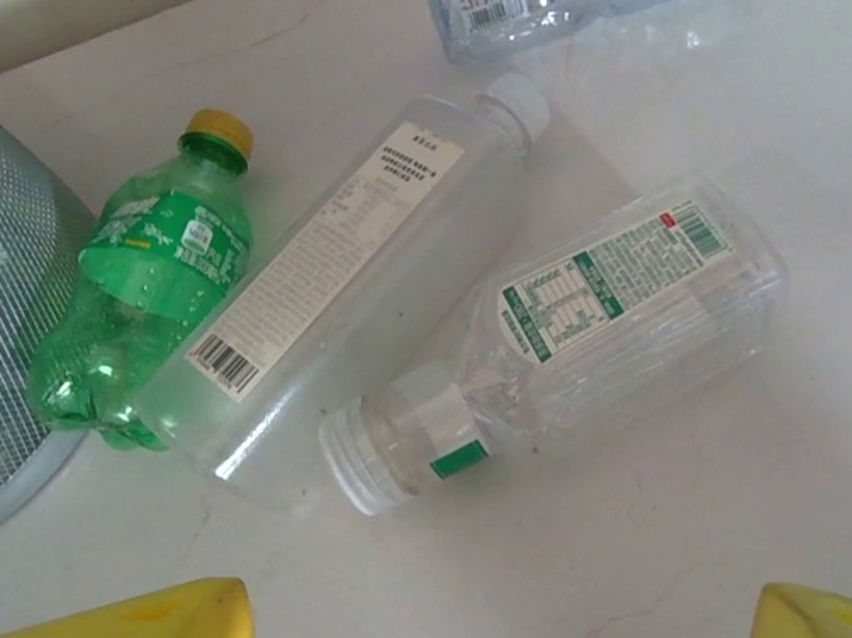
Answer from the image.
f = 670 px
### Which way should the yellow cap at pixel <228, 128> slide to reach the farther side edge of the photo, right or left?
Right

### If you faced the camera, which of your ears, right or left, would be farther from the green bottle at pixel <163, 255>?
Left

